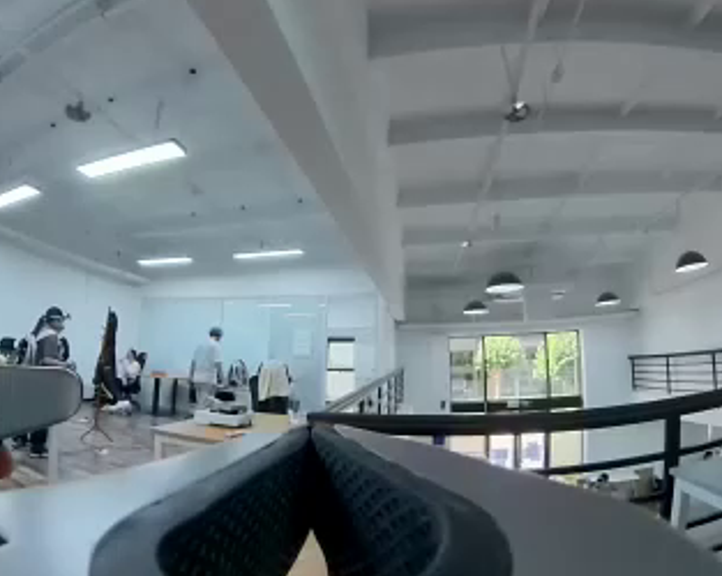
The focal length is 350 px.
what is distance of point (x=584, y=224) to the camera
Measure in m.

~5.84 m

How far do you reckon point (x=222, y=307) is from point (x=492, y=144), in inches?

~214 in

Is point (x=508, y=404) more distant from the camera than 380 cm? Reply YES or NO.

YES

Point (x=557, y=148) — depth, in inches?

~160 in

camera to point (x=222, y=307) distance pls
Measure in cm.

~649 cm

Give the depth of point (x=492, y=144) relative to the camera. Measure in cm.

~398 cm

